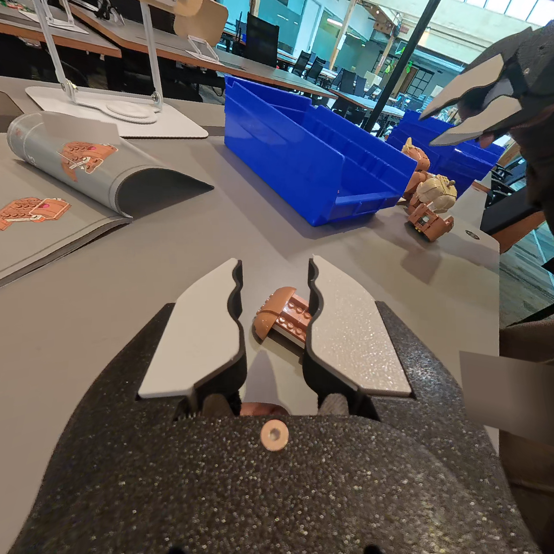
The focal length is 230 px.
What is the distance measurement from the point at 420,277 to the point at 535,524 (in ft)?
0.814

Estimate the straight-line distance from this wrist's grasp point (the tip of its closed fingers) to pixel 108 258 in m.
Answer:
0.152

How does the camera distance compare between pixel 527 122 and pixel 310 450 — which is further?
pixel 527 122

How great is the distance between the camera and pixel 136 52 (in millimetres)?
1380

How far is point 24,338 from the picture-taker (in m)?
0.140

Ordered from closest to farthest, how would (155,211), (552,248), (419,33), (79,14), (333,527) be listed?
(333,527), (155,211), (419,33), (79,14), (552,248)

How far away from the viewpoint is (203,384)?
6.4 centimetres

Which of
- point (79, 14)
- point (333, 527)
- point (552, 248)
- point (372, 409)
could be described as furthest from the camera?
point (552, 248)

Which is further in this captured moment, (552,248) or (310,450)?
(552,248)

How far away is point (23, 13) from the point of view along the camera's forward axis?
42.48 inches

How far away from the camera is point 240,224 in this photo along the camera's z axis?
0.289 m

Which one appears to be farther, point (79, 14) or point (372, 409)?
point (79, 14)

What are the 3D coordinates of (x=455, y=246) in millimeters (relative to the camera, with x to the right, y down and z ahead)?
(358, -62, 466)

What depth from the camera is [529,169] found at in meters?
0.381

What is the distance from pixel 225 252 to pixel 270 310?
9.5 centimetres

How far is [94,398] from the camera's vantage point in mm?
60

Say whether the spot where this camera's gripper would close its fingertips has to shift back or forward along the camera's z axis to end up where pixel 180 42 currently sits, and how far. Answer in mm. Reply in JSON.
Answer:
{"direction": "forward", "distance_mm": 1496}

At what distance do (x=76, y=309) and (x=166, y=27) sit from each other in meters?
2.679

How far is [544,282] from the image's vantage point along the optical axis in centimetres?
259.0

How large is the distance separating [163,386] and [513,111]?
443mm

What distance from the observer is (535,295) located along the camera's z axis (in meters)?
2.297

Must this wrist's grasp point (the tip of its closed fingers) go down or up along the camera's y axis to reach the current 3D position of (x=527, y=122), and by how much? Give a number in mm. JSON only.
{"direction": "up", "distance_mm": 195}

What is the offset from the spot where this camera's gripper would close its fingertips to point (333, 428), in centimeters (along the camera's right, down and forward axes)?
(1.3, 4.3, -9.3)

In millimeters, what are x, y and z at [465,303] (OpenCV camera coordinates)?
(267, 38, 329)

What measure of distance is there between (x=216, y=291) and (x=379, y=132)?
167.18 inches

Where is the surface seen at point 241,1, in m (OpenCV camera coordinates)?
(-0.747, -5.736, 4.831)

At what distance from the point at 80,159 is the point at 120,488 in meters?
0.259
